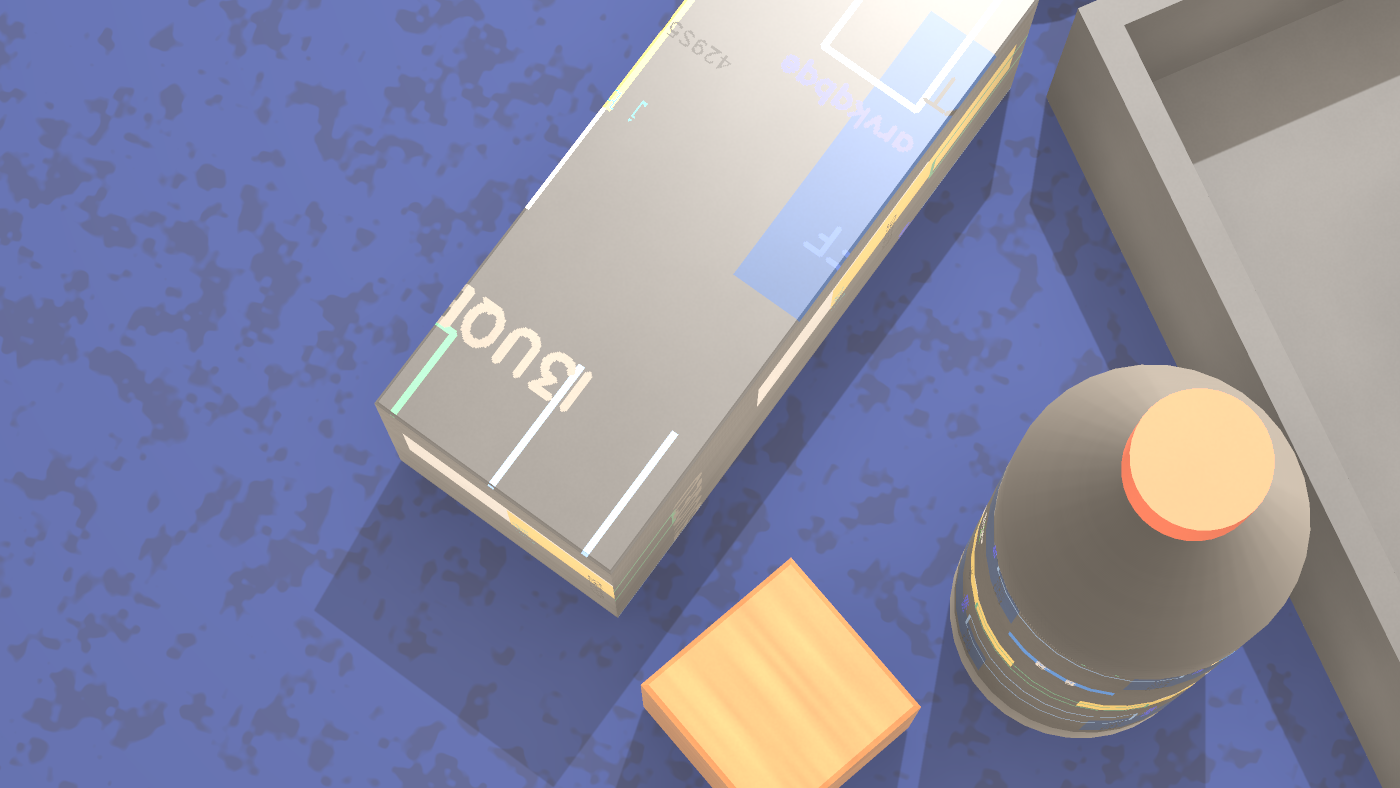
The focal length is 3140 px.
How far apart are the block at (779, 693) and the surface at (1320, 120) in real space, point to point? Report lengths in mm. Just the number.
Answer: 233
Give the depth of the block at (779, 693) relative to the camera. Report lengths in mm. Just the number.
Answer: 800
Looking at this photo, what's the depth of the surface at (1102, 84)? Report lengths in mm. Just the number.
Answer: 823
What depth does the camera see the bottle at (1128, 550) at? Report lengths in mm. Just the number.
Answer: 676
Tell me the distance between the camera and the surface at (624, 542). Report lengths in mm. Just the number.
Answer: 783
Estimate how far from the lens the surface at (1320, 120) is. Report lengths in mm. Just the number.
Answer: 884
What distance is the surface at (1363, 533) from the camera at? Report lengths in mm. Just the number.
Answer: 785
